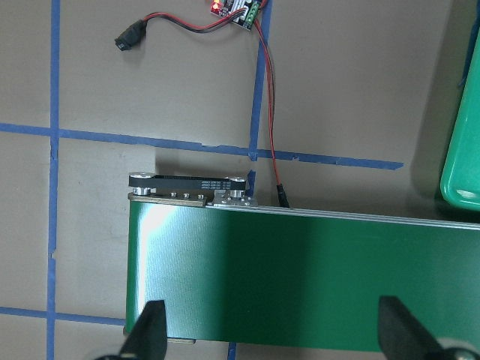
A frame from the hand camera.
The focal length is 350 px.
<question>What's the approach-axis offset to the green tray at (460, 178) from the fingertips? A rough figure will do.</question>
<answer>269 millimetres</answer>
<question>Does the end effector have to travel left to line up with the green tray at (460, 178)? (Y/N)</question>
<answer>N</answer>
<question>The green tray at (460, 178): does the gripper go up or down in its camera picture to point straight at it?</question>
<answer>Up</answer>
